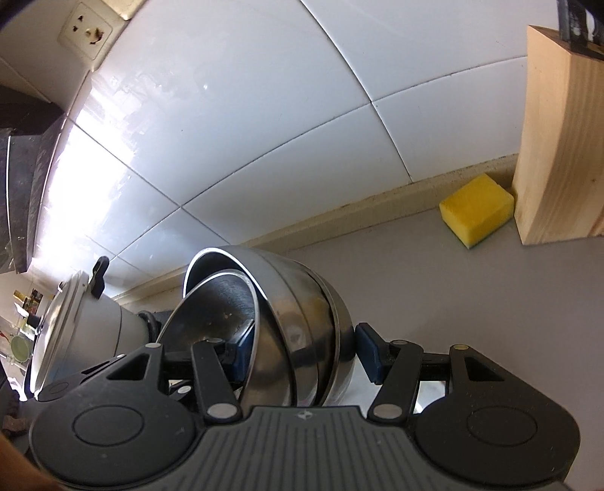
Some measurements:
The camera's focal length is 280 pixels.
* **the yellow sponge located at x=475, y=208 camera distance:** 25.9 centimeters.
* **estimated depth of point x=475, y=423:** 4.7 centimeters.
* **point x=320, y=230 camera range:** 40.7 centimeters.
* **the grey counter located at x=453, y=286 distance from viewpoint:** 27.4 centimeters.
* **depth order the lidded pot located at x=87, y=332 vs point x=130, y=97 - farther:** The lidded pot located at x=87, y=332.
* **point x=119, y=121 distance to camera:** 26.9 centimeters.
